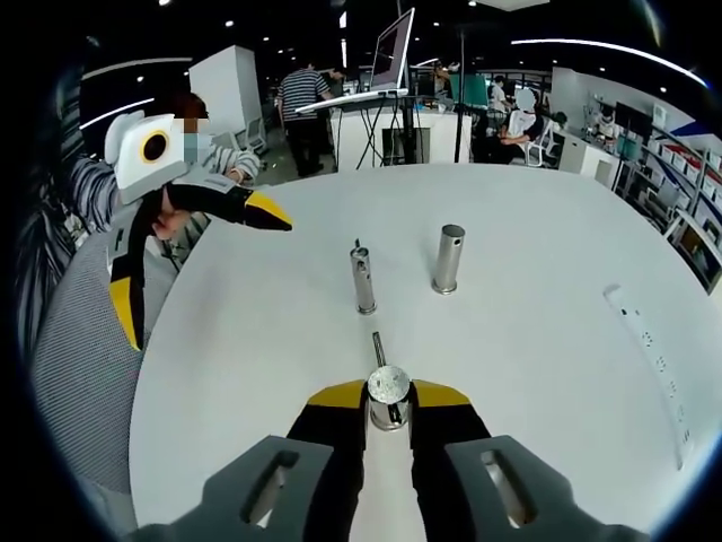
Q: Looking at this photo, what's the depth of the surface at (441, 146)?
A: 66.7 in.
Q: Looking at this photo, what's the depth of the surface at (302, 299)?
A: 8.9 in.
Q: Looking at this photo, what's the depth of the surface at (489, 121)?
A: 73.5 in.
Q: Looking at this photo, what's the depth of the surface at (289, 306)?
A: 8.7 in.
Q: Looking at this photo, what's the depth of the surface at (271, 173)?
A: 109.8 in.
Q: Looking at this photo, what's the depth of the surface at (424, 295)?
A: 8.7 in.
